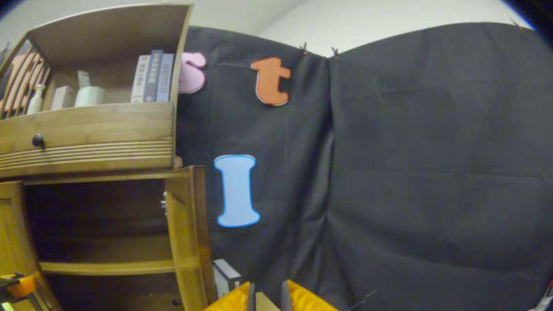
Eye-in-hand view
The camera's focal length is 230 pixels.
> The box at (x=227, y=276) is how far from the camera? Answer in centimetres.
52.9 centimeters.
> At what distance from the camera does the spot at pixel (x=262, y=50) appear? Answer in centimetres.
103.1 centimeters.
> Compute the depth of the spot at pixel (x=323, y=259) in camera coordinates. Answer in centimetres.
94.9 centimeters.
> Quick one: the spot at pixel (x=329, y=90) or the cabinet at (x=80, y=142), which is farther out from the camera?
The spot at pixel (x=329, y=90).
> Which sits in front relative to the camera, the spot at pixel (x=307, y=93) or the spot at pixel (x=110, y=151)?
The spot at pixel (x=110, y=151).
